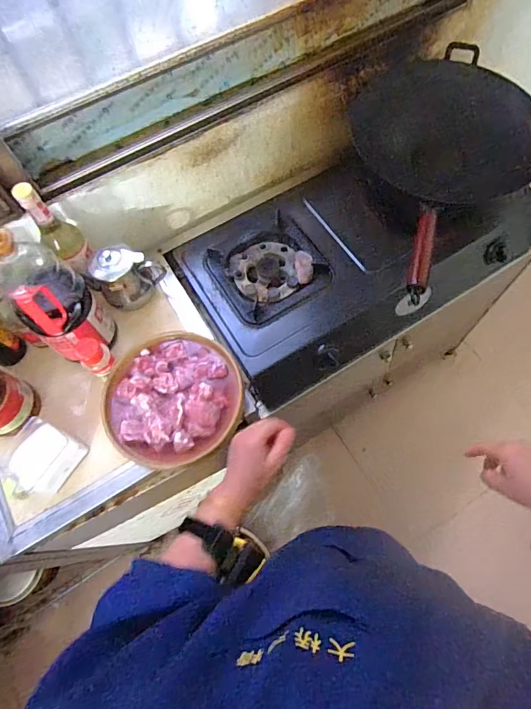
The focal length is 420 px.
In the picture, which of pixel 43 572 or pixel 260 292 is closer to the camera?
pixel 260 292

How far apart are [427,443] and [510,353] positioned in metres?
0.567

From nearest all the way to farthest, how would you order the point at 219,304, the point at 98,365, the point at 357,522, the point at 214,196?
the point at 98,365, the point at 219,304, the point at 214,196, the point at 357,522

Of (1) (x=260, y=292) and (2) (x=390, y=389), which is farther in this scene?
(2) (x=390, y=389)

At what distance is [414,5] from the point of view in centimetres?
83.5

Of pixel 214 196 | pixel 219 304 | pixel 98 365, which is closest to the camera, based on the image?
pixel 98 365

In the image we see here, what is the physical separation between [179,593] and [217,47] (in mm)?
825

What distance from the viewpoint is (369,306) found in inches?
32.42

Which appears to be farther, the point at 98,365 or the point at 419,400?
the point at 419,400

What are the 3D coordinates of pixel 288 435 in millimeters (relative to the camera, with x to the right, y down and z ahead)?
(31, 108, 561)

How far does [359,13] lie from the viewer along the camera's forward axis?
0.802 metres

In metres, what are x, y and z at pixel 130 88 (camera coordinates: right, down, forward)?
(-0.225, -0.446, 0.705)

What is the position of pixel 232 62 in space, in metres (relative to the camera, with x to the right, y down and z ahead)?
(-0.058, -0.526, 0.747)

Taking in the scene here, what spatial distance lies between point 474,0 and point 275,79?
0.466 metres

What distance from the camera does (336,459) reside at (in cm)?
140.4

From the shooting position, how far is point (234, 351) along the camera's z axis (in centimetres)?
76.2

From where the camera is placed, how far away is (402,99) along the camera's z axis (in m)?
0.904

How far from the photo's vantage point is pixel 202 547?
47.5cm

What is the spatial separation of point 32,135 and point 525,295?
1798 millimetres

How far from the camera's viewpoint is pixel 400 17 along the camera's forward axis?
840 mm

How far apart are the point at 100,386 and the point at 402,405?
1119 mm

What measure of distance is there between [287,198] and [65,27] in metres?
0.486

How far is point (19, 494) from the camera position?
2.262 ft
